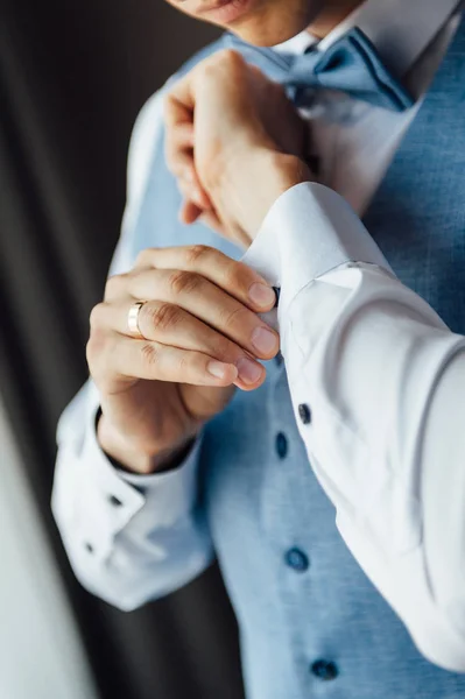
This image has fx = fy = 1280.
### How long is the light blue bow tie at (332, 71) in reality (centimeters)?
11.5

